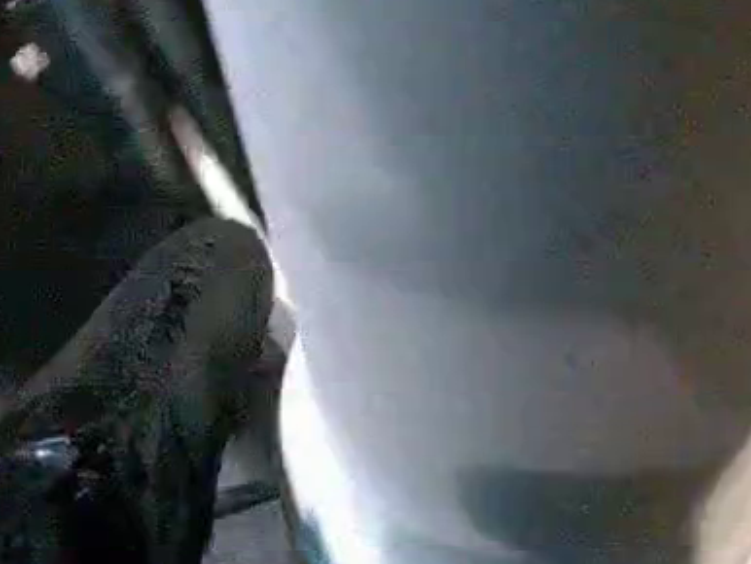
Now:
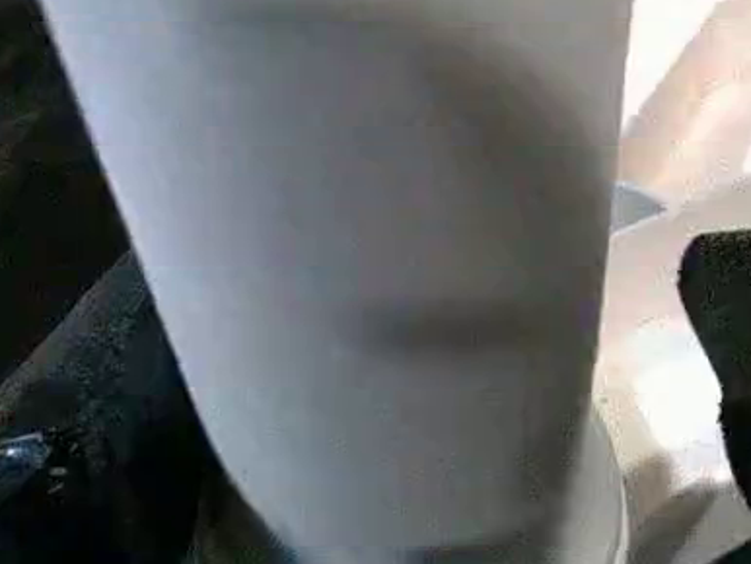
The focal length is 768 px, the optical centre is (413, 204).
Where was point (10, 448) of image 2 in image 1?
on the gripper
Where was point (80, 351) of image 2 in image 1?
on the gripper
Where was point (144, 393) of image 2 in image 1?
on the gripper
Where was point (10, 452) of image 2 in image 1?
on the gripper
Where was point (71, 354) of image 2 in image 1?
on the gripper
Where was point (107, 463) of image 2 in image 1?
on the gripper
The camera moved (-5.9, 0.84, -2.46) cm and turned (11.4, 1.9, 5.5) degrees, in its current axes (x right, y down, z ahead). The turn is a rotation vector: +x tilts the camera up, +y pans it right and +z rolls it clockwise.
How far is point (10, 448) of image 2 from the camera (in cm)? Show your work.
Same point in image 1: it moves with the camera, so can't triangulate
Depth ≈ 6.2 cm
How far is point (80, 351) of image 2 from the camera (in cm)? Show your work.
Same point in image 1: it moves with the camera, so can't triangulate
Depth ≈ 7.2 cm
